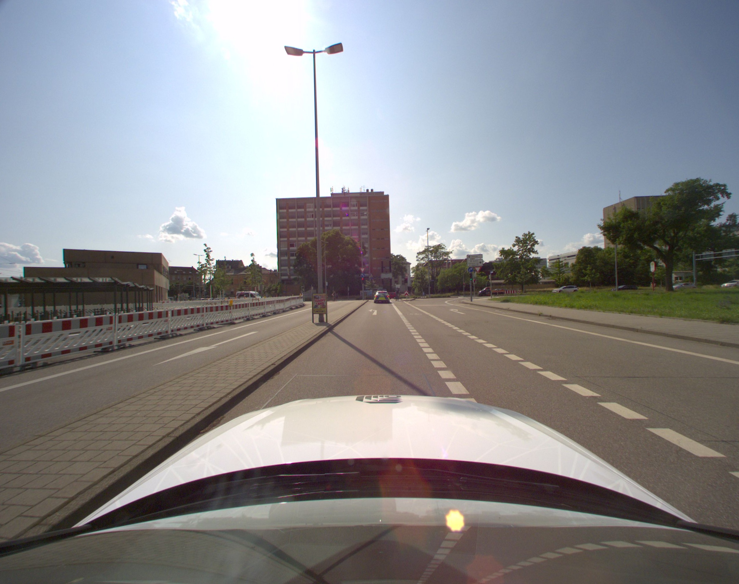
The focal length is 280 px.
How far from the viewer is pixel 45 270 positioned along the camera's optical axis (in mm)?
25571

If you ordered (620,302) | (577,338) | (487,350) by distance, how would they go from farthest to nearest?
(620,302), (577,338), (487,350)

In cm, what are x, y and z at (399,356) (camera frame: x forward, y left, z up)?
(650, -58, -154)

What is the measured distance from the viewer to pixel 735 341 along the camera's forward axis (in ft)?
23.7

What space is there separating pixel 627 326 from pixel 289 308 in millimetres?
22643

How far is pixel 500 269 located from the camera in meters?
73.2

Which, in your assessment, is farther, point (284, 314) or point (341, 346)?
point (284, 314)

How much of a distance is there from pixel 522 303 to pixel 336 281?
5834 centimetres

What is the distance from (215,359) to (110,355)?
3913mm

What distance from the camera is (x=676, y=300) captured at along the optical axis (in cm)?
1866

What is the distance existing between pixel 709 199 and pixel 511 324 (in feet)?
95.0

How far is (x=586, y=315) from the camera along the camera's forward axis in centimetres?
1375

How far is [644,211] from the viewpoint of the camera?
94.8 ft

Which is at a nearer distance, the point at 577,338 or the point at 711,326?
the point at 577,338

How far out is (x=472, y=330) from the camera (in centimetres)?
1042

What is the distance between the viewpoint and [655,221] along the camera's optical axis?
91.2 feet

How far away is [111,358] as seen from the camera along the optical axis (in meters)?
7.33

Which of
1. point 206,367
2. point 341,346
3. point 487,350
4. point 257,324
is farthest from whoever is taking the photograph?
point 257,324

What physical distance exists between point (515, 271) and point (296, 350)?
72713 millimetres

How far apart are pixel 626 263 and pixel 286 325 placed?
9480 cm

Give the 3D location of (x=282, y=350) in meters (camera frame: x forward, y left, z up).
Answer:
(6.61, 2.20, -1.41)

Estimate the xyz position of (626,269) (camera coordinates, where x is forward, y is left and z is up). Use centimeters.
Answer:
(7439, -6784, 544)

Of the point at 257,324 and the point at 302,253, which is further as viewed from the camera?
the point at 302,253
